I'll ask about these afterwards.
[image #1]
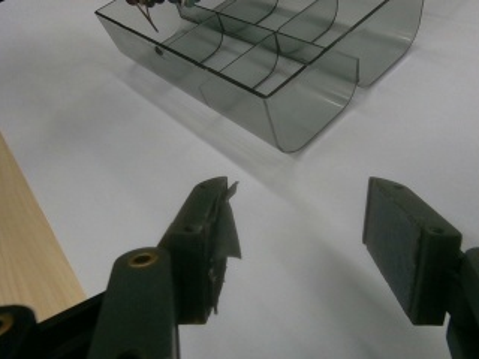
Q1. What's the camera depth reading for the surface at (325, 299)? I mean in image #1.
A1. 12.4 cm.

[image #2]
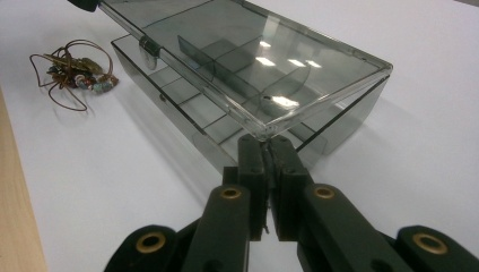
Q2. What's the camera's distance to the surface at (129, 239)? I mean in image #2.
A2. 5.5 cm.

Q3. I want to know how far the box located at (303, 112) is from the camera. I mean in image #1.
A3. 15.0 cm.

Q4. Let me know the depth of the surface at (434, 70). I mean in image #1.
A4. 17.7 cm.

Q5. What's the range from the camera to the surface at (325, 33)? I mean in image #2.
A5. 29.2 cm.

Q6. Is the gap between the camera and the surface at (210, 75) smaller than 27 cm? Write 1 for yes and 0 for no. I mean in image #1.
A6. 1

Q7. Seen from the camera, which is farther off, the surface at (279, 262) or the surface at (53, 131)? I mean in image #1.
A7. The surface at (53, 131).

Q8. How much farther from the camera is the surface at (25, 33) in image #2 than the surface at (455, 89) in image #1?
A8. 15.2 cm.

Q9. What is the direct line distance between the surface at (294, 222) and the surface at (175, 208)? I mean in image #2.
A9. 10.5 cm.

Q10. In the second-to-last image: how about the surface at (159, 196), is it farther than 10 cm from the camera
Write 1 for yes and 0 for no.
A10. 1

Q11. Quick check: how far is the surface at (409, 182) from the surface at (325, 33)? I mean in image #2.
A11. 19.9 cm.

